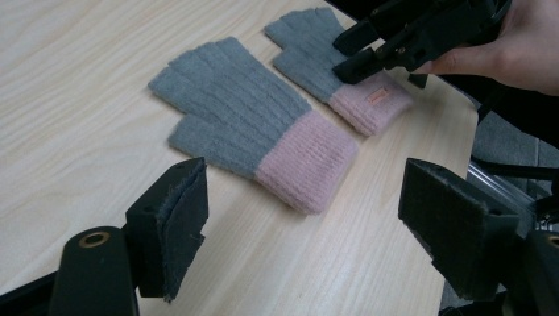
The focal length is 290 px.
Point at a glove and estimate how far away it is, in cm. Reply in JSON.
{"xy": [251, 127], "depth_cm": 21.3}
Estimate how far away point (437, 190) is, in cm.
8.3
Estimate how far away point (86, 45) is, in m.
0.219
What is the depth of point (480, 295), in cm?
7.2
